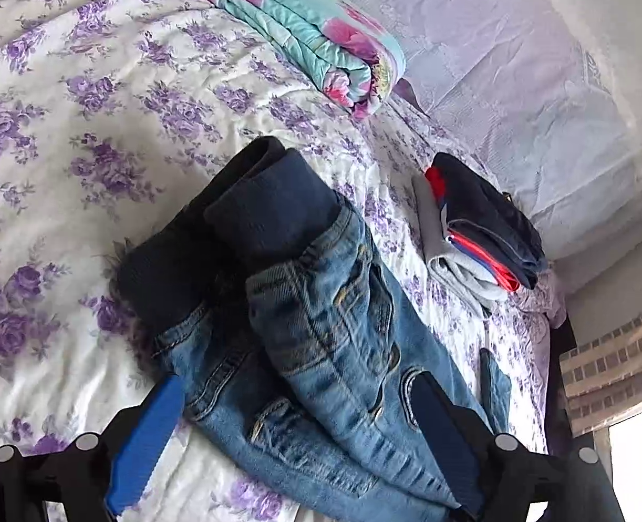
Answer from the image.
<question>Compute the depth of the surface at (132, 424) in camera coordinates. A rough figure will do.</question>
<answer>roughly 7 centimeters</answer>
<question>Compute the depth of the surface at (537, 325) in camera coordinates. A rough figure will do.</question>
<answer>roughly 90 centimeters</answer>
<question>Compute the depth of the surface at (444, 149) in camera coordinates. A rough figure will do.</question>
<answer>roughly 80 centimeters</answer>
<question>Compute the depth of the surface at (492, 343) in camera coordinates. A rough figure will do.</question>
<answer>roughly 57 centimeters</answer>
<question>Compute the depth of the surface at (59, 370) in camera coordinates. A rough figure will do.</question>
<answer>roughly 9 centimeters</answer>
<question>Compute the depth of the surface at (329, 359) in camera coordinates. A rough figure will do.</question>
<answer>roughly 14 centimeters</answer>
